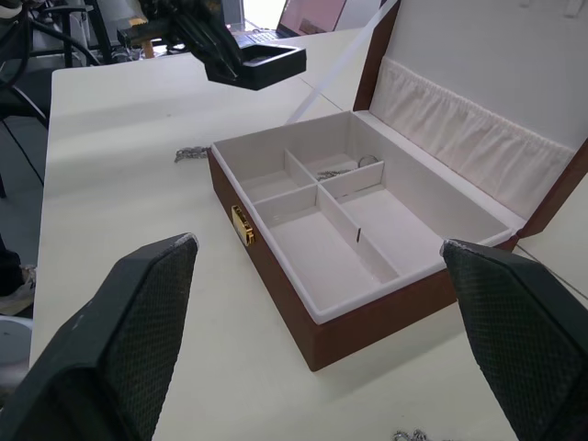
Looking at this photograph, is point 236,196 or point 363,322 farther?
point 236,196

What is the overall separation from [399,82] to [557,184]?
18.2cm

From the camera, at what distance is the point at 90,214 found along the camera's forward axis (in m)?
0.354

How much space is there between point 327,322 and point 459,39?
264 mm

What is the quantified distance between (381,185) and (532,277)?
0.993 feet

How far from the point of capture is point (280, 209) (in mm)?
330

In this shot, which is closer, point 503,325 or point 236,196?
point 503,325

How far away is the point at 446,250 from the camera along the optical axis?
0.339 ft

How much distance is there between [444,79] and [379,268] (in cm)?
18.3

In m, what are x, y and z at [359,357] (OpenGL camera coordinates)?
(0.046, -0.092, -0.242)

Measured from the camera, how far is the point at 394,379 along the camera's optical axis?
23.1 centimetres

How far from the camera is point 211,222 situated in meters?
0.343

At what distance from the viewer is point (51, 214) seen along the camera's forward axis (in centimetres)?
35.6

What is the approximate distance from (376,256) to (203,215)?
0.171 meters

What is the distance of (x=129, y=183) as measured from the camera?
1.283 feet

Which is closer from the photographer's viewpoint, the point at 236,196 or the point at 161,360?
the point at 161,360

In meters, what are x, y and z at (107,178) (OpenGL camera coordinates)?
(-0.206, 0.047, -0.399)

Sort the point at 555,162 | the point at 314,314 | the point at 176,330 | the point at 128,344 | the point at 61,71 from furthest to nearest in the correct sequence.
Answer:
the point at 61,71
the point at 555,162
the point at 314,314
the point at 176,330
the point at 128,344

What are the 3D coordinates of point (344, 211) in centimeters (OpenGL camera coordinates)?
(4.6, 0.8, -31.1)

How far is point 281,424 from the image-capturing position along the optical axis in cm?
21.1

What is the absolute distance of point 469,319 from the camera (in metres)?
0.092

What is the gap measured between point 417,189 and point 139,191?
283 millimetres

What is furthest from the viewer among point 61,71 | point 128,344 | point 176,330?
point 61,71
